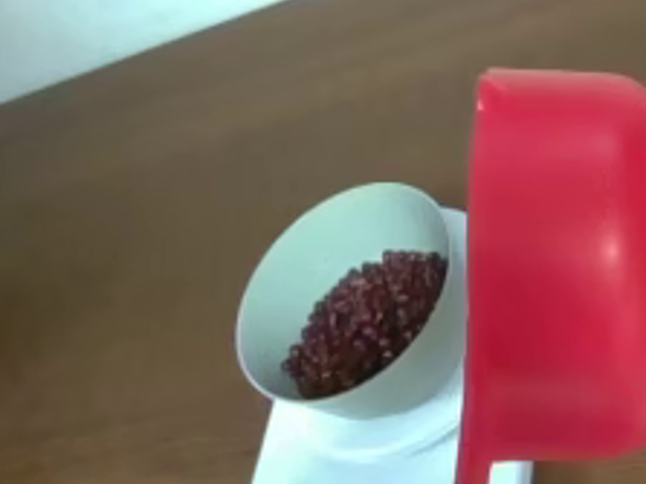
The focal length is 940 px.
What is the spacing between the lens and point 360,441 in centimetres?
46.1

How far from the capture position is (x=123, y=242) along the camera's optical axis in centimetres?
74.3

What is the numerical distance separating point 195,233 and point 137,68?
26.3 centimetres

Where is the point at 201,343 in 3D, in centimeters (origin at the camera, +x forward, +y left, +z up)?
(62.6, 7.4, -6.4)

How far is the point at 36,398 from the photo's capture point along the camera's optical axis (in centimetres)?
69.1

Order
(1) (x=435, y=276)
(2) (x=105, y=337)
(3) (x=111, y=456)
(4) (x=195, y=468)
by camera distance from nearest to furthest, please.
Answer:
(1) (x=435, y=276) → (4) (x=195, y=468) → (3) (x=111, y=456) → (2) (x=105, y=337)

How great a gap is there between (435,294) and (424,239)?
3.4 cm

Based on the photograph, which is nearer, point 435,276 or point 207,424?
point 435,276

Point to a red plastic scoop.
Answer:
(577, 262)

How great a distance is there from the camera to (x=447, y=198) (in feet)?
1.86

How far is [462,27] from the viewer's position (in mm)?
658

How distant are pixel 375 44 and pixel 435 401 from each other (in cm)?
34.3

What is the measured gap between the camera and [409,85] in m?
0.65

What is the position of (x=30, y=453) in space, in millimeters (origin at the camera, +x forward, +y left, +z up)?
(661, 187, -138)

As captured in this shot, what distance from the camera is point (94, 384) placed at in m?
0.67

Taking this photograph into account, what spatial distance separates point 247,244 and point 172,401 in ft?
0.38

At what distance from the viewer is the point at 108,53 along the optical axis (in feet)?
3.05
